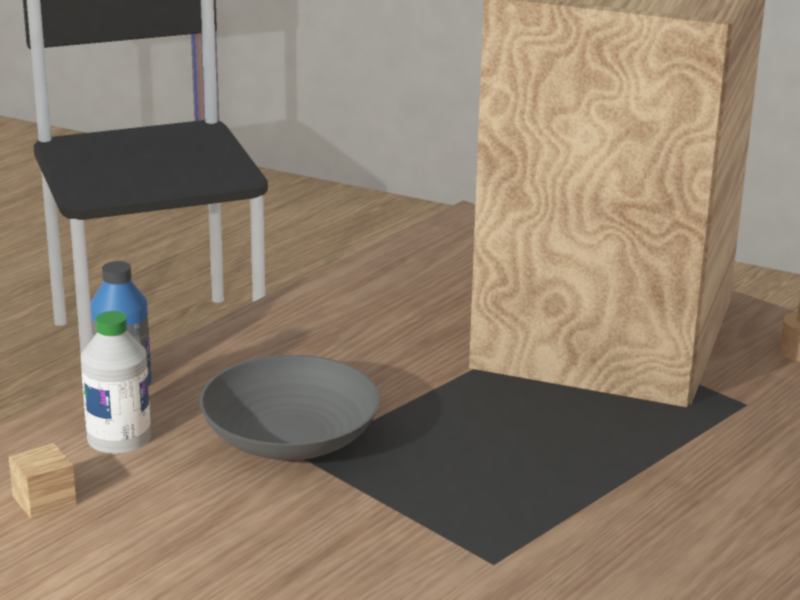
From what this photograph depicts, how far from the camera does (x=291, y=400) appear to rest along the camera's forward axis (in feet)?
5.826

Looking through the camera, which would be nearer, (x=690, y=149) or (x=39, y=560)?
(x=39, y=560)

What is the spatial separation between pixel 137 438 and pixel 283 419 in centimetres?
15.4

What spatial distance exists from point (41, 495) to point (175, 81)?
11.030 ft

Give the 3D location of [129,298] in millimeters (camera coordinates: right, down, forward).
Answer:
(-284, -2, 1761)

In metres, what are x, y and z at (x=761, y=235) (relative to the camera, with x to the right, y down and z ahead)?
(0.914, -0.163, 4.249)

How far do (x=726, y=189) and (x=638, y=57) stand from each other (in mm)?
218

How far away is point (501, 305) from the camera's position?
71.48 inches

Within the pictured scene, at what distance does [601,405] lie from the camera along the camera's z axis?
1.794 m

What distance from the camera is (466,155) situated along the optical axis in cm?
452.0

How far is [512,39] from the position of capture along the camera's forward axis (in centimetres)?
168.2

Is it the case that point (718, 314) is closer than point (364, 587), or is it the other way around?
point (364, 587)

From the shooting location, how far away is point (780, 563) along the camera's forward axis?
1.543 metres

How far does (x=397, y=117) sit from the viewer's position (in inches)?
179.66

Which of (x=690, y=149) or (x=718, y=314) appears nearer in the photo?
(x=690, y=149)

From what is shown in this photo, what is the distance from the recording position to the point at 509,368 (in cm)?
184.6

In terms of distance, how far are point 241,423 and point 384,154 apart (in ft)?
9.655
